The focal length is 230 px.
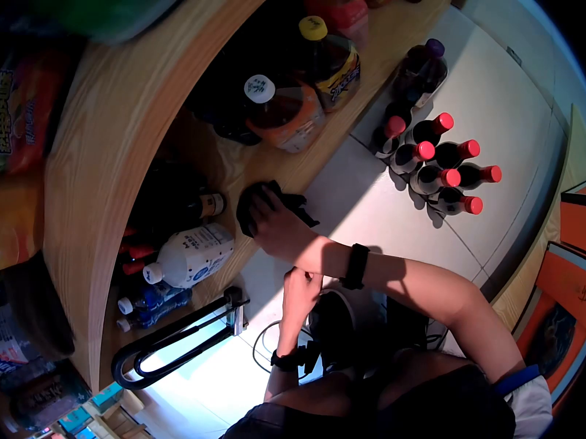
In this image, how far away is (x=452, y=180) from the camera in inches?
9.72

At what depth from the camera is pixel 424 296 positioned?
0.245m

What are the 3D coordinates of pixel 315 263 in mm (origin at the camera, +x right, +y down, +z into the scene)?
(32, 61, 306)

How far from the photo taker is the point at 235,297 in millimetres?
538

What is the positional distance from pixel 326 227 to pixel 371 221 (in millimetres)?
95

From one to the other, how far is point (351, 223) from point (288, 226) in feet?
0.574

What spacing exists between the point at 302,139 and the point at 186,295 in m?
0.443

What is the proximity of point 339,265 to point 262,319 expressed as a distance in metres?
0.346

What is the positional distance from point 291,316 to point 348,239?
19.4cm

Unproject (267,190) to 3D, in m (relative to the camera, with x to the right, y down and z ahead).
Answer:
(-0.046, -0.053, 0.406)

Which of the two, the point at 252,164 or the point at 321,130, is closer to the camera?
the point at 321,130

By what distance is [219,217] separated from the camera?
45.2 cm

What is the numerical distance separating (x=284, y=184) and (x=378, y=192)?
0.194m

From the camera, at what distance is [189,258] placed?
1.043 ft

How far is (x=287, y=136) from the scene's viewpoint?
284 millimetres

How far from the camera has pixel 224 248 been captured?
402mm

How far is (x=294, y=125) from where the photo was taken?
0.864ft

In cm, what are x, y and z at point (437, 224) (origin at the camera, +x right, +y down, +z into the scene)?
(31.1, 1.1, 41.2)

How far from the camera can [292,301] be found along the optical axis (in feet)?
1.271
